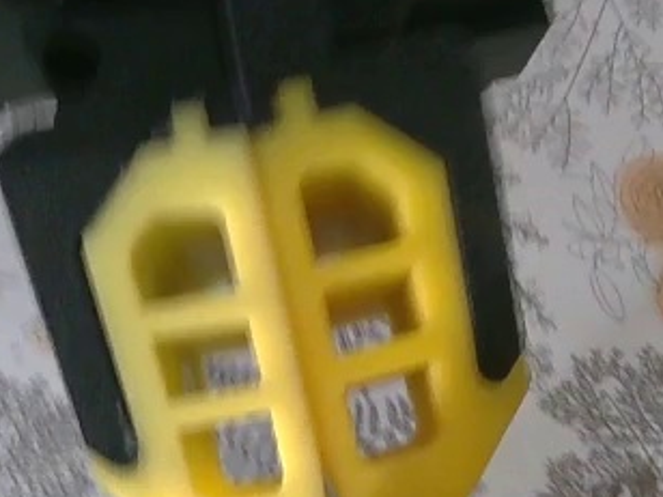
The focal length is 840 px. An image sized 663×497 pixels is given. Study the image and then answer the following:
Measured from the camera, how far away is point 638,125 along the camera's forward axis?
0.33m

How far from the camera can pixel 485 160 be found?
0.09m

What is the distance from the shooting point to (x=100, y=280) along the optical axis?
90 millimetres

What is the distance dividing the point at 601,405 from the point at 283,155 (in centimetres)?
21.0

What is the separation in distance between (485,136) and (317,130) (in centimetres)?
1.9

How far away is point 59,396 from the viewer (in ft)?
0.86

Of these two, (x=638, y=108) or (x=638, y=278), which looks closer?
(x=638, y=278)

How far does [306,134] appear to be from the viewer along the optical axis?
0.292 ft

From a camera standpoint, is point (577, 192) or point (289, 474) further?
point (577, 192)

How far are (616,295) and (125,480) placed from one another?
9.02 inches

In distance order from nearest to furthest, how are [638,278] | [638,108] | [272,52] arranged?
1. [272,52]
2. [638,278]
3. [638,108]

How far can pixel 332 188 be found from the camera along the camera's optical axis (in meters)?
0.09

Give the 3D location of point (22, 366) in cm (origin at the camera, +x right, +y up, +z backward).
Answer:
(-9.9, -3.8, -26.7)

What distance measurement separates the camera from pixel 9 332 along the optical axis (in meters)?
0.27

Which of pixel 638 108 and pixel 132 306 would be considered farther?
pixel 638 108

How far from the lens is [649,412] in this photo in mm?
268

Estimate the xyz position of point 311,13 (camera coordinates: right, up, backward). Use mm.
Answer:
(-2, 24, -89)

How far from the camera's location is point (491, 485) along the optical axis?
254 millimetres

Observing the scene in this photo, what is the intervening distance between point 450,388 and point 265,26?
0.147ft

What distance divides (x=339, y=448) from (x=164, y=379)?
0.069 ft

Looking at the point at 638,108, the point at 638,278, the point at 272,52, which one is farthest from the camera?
the point at 638,108

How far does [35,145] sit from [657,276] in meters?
0.25

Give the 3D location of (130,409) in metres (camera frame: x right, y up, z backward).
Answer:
(-0.022, -0.018, -0.093)
